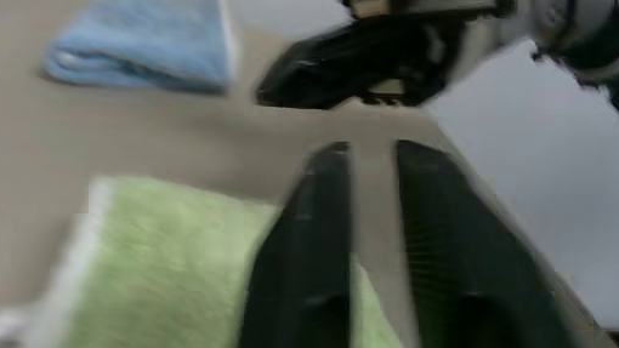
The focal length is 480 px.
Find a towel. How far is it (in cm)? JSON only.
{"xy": [136, 38], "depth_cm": 36.5}
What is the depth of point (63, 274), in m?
0.176
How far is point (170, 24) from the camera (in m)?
0.390
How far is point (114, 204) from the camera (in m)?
0.207
